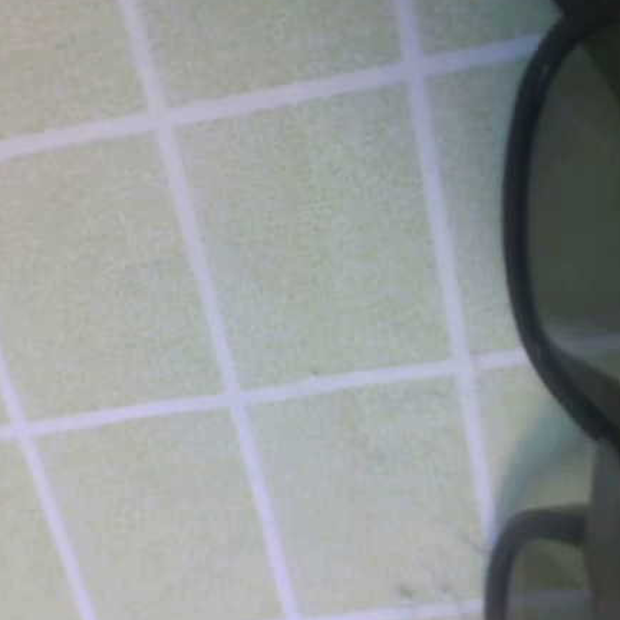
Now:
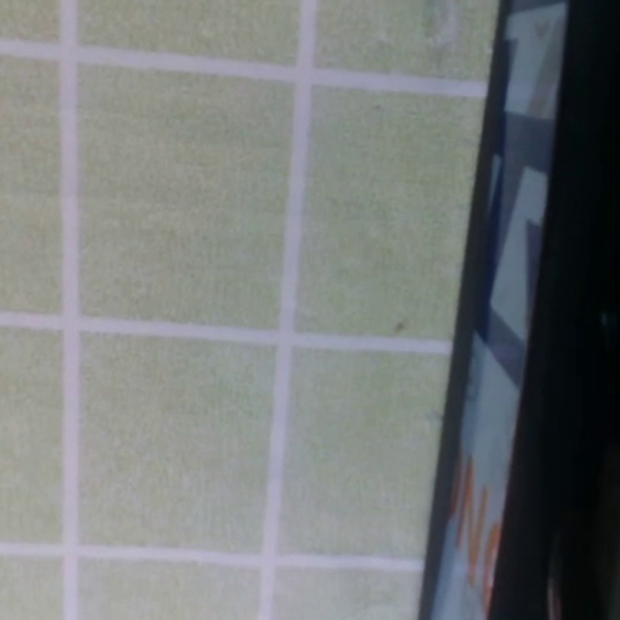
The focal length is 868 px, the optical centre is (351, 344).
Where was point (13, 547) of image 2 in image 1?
out of view
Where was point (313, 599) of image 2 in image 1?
out of view
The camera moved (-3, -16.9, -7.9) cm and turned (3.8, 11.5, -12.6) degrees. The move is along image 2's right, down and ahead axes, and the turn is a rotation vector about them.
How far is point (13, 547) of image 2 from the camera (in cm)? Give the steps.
Same point in image 1: out of view, so can't triangulate
Depth ≈ 17.4 cm
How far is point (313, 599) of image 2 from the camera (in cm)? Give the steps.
Same point in image 1: out of view, so can't triangulate
Depth ≈ 18.1 cm
